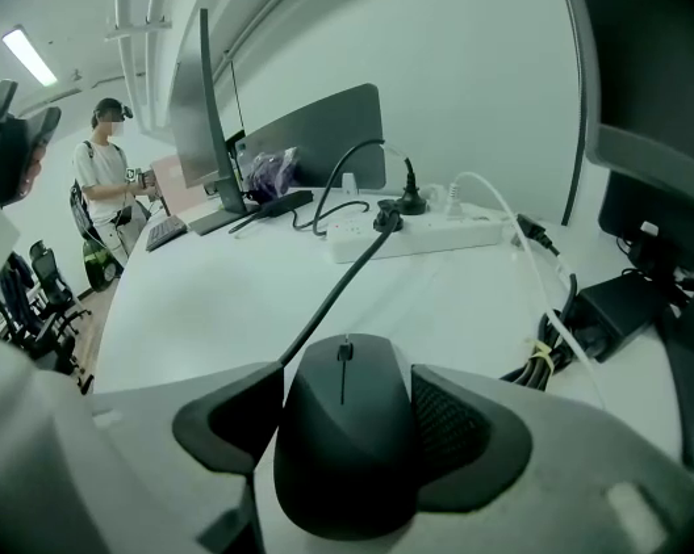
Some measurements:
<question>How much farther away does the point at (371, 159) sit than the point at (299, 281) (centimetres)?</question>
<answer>20.3 cm behind.</answer>
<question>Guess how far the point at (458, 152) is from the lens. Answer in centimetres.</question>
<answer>The point at (458, 152) sits about 48.9 cm away.</answer>
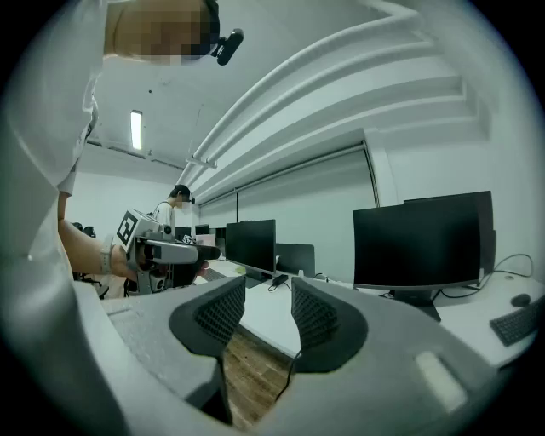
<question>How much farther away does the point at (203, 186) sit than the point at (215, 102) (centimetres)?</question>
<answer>76.3 cm behind.</answer>
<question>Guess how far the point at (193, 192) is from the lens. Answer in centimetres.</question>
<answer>The point at (193, 192) sits about 289.4 cm away.</answer>
